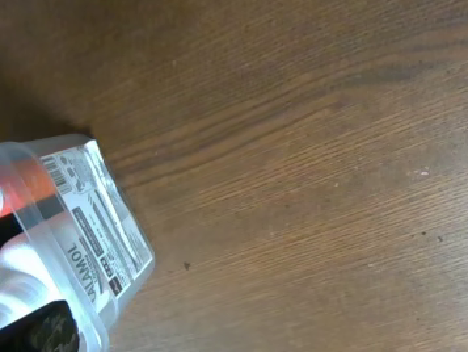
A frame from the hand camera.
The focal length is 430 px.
By how much should the gripper move forward to bring its tips level with the container seen at (63, 158)?
A. 28.9 cm
B. 8.9 cm
C. 16.0 cm
D. 4.9 cm
Answer:
C. 16.0 cm
how far is the container seen at (63, 158) off the gripper centerline, left or right?
A. right by 13.0 cm
B. left by 13.0 cm
Answer:
B. left by 13.0 cm
